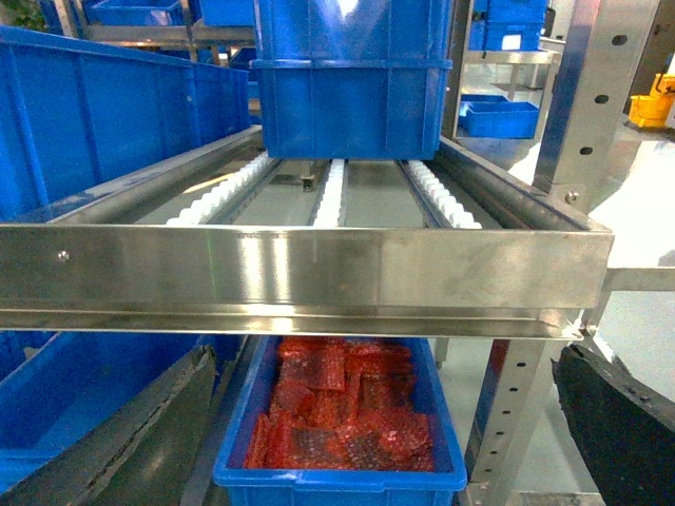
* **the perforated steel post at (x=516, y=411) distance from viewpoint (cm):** 63.0
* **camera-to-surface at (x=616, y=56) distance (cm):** 37.4
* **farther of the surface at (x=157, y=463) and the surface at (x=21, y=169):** surface at (x=21, y=169)
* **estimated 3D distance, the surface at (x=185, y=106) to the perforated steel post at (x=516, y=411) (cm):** 75.8
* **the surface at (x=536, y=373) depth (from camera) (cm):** 63.5
